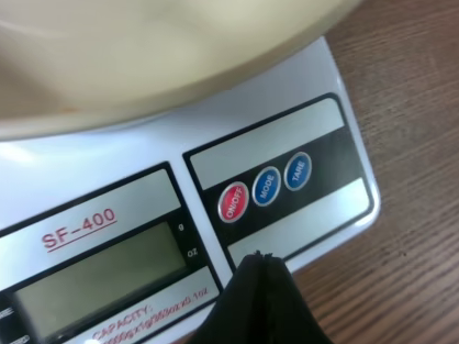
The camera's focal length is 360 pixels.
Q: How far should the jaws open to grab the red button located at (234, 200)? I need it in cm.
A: 1.1 centimetres.
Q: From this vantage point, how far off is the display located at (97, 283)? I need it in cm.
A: 11.7 centimetres.
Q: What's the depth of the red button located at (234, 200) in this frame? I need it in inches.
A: 5.3 inches.
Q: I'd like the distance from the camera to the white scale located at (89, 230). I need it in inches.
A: 4.6 inches.
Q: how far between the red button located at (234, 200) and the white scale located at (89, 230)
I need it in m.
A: 0.050 metres.
